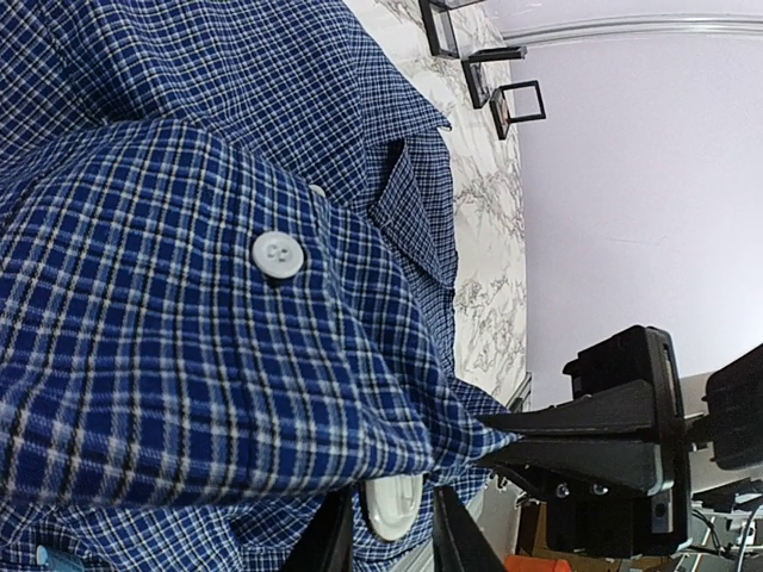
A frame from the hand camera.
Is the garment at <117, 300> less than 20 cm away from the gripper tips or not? yes
